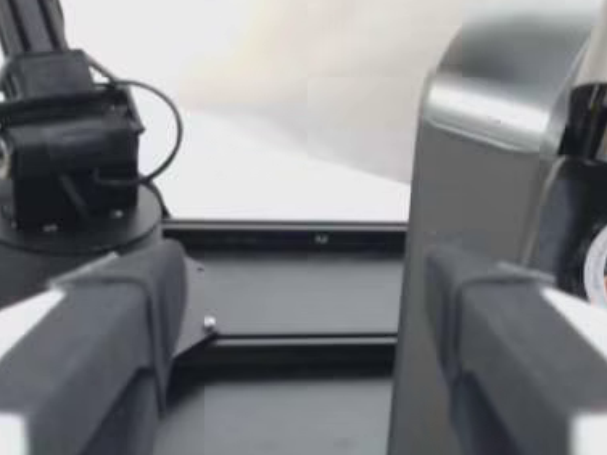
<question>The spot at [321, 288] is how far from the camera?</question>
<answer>About 81.5 centimetres from the camera.</answer>
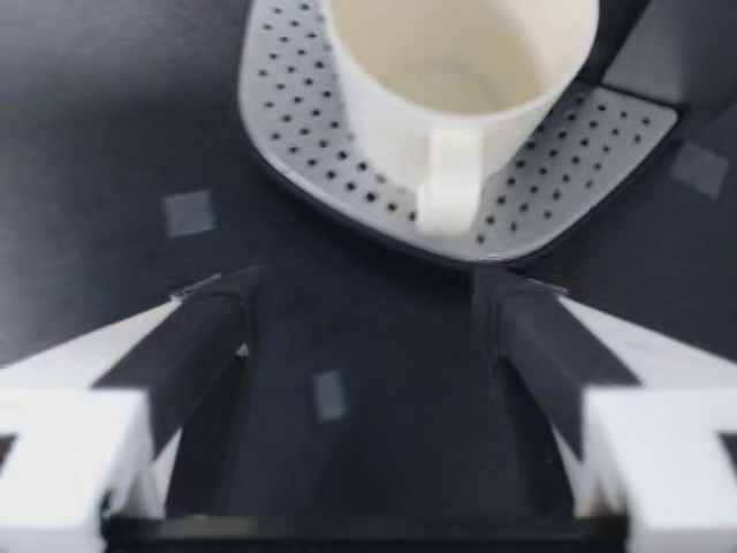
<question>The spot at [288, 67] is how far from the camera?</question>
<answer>About 30.1 centimetres from the camera.</answer>
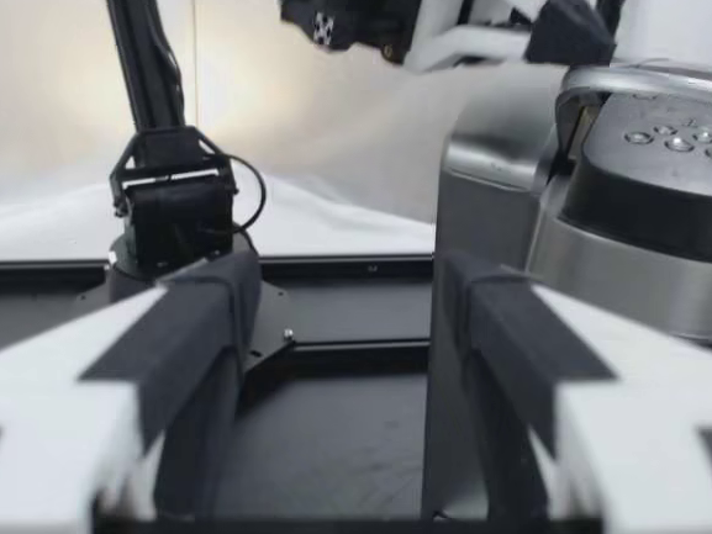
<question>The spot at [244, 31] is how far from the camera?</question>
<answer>About 99.8 centimetres from the camera.</answer>
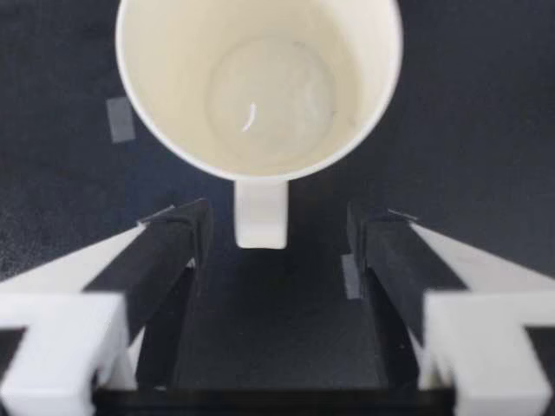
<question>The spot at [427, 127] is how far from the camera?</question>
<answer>About 23.8 centimetres from the camera.</answer>
